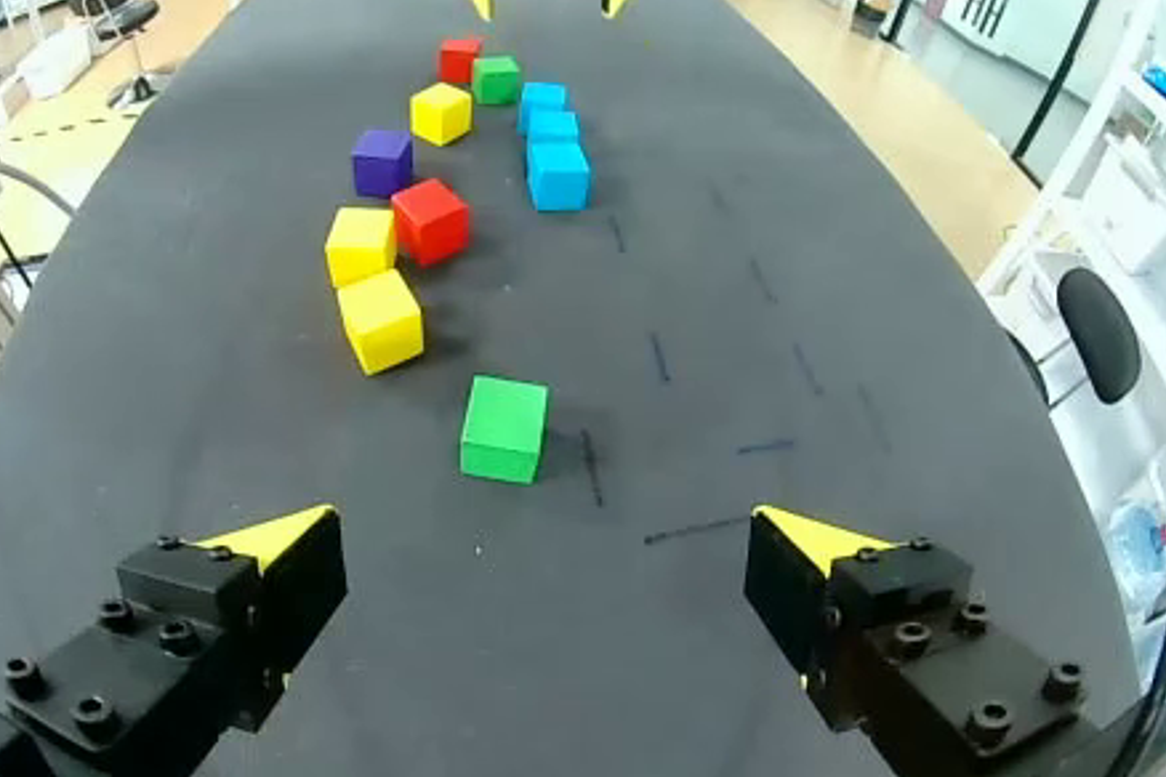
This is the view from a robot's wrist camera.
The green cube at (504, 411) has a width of 3.0 centimeters.
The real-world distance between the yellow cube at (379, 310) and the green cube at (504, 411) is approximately 7.3 centimeters.
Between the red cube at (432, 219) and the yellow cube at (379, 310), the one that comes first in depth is the yellow cube.
